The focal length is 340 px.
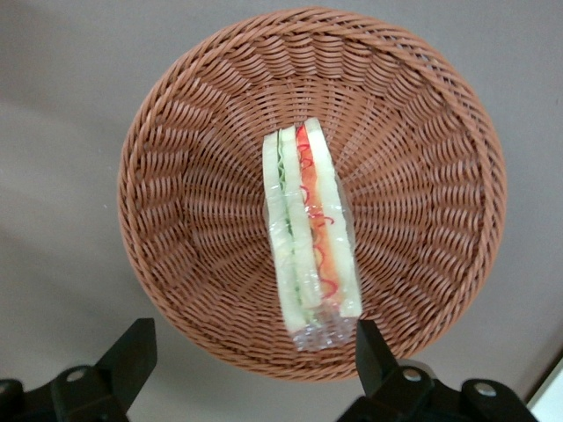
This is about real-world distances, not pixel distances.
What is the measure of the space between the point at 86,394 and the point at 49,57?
308 mm

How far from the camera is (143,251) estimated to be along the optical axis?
0.926ft

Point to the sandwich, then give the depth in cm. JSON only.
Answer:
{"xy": [310, 232], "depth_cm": 21.6}

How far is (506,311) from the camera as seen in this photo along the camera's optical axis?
1.073 feet

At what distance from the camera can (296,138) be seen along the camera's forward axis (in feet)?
0.83

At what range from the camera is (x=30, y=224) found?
13.32 inches

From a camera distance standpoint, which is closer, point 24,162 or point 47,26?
point 47,26

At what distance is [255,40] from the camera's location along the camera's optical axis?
22.9 cm

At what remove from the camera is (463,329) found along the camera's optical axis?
0.34 meters

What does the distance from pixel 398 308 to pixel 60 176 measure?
0.34 meters

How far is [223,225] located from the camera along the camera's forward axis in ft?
1.01

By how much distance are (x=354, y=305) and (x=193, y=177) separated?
0.592ft

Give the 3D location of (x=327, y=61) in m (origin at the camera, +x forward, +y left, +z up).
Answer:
(0.249, -0.032, 0.113)

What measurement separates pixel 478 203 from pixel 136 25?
0.30 meters

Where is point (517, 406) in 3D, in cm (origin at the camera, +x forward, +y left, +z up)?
(8.9, -6.1, -5.0)

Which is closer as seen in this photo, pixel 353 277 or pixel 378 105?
pixel 353 277

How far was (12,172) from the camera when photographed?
32.4cm

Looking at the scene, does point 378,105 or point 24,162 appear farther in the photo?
point 24,162
